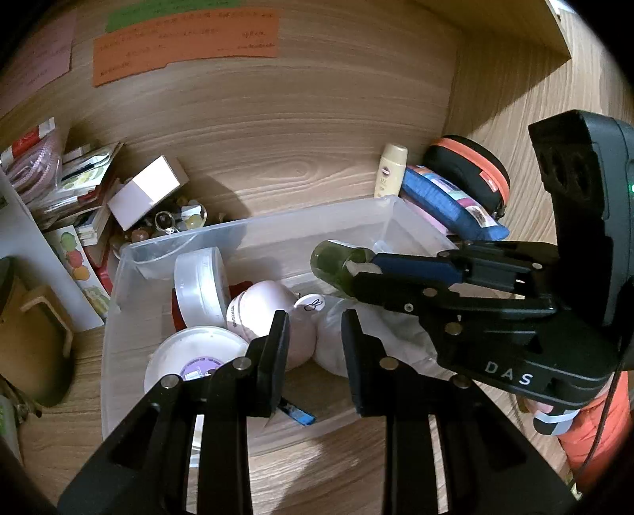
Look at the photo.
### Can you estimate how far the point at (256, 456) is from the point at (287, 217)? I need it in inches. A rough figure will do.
7 inches.

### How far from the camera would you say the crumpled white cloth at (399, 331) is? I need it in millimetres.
140 millimetres.

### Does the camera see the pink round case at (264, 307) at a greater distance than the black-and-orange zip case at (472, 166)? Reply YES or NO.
NO.

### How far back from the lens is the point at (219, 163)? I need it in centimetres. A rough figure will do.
25 centimetres.

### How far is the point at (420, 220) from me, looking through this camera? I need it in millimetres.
205 millimetres.

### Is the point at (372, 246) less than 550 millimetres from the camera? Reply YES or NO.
YES.

